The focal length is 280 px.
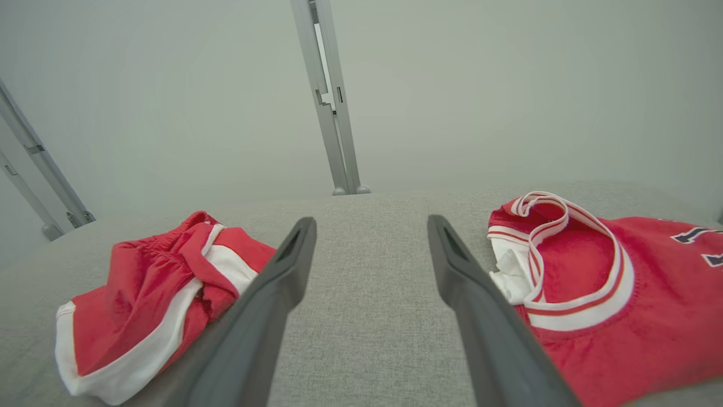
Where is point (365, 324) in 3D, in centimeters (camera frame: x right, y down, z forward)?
(0.3, 10.3, 23.4)

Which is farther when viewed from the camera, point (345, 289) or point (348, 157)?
point (348, 157)

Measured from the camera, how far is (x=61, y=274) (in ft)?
1.237

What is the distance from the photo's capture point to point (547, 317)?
0.180m

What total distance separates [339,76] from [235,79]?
264mm

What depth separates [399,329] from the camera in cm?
22.5

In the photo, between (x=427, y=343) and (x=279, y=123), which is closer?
(x=427, y=343)

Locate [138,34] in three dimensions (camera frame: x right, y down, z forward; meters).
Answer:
(-0.556, -0.416, 0.663)

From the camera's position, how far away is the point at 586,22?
522mm

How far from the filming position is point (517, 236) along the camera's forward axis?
27.3cm

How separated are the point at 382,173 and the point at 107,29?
792mm

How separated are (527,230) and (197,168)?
876mm

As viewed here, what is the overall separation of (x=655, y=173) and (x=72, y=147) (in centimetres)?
167.2

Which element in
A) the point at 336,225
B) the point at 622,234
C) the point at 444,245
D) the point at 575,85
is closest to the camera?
the point at 444,245

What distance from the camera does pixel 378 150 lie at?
718mm

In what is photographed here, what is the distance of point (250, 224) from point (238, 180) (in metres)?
0.478

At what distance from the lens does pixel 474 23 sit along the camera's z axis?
0.552 meters

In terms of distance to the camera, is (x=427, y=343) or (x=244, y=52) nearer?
(x=427, y=343)

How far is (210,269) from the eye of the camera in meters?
0.241

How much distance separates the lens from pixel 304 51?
0.628 metres

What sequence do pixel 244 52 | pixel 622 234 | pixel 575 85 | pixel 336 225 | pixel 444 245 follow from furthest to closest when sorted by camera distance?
pixel 244 52, pixel 575 85, pixel 336 225, pixel 622 234, pixel 444 245

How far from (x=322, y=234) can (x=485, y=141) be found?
49.8cm

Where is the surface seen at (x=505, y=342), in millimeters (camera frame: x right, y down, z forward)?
(32, 32, 62)
